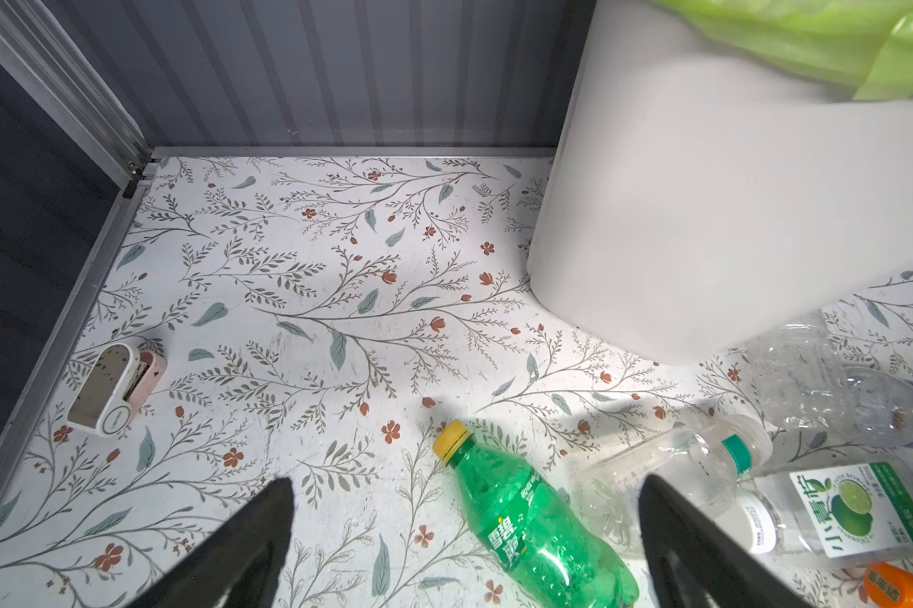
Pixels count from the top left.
required vertical TCP shift to the green plastic bottle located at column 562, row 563, wrist frame: down: 154 millimetres
the green plastic bottle left-right relation to gripper: right
fingers to the green plastic bottle forward along the gripper's axis: 66 millimetres
